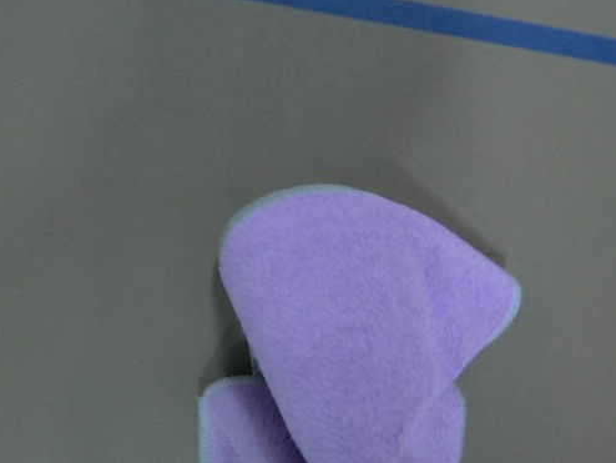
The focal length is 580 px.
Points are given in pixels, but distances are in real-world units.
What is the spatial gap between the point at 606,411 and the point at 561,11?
0.578 feet

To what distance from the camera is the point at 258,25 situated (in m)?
0.22

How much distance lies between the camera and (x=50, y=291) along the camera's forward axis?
0.24 meters

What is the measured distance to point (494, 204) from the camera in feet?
0.80

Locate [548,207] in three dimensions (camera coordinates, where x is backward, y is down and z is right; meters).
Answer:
(-0.245, -0.010, 0.101)

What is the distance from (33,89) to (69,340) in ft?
0.34

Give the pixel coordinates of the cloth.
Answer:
(368, 332)

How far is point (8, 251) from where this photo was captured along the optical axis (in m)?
0.23

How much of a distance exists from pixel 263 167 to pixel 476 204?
90 mm

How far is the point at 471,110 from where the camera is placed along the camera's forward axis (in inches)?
9.22

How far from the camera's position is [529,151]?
0.24 metres

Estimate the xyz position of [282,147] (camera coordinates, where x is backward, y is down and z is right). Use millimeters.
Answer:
(-232, -34, -10)

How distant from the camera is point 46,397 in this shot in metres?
0.25

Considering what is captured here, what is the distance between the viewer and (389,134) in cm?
23.4

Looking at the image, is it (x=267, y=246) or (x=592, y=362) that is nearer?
(x=267, y=246)

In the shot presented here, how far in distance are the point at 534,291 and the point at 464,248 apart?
5.5cm

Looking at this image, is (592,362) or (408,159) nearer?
(408,159)
